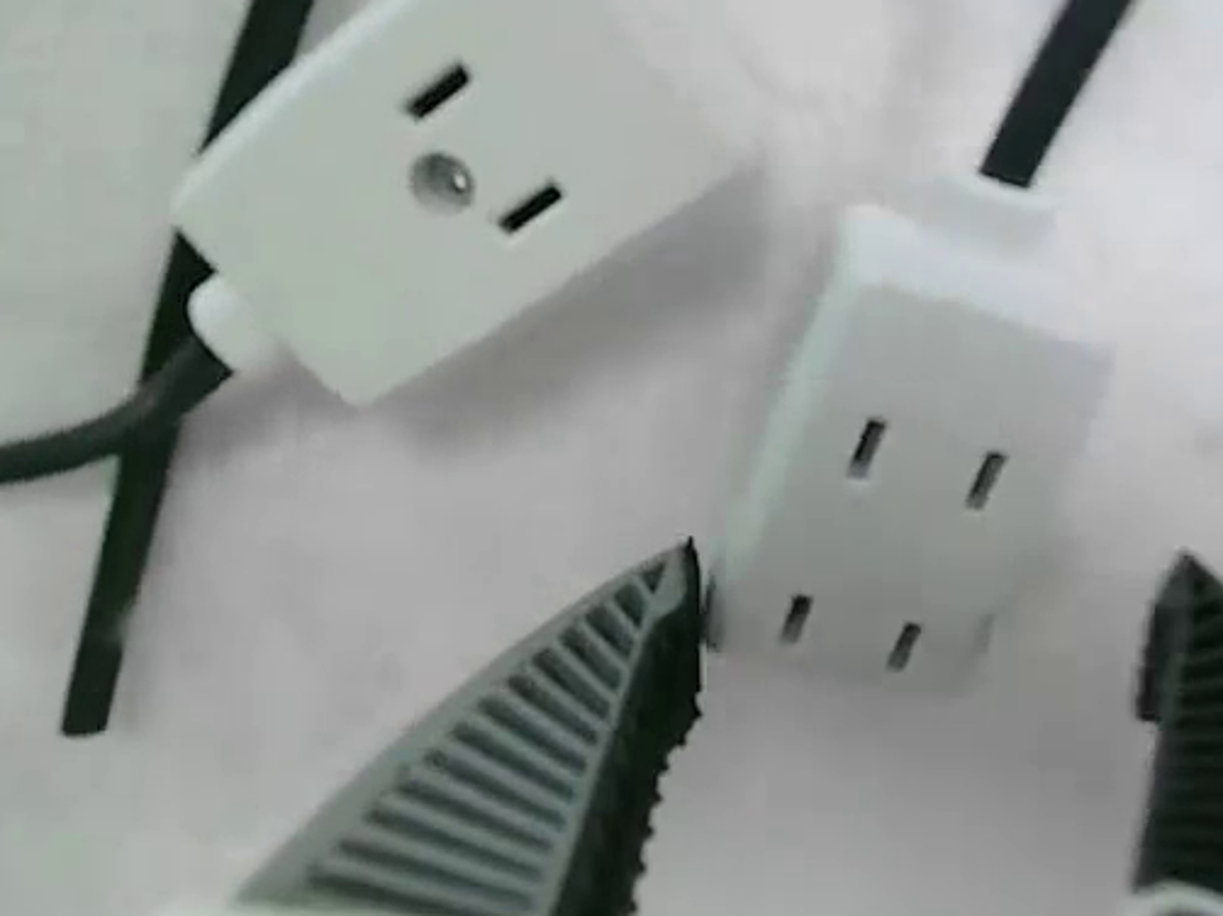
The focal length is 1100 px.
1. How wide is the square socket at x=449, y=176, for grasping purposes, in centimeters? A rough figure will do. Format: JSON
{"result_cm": 3}
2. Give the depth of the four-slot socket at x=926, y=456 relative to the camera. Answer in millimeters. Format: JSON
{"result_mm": 106}
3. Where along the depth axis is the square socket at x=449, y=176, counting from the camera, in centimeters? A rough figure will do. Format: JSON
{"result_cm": 10}
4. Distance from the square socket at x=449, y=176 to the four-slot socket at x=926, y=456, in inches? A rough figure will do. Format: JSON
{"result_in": 2}
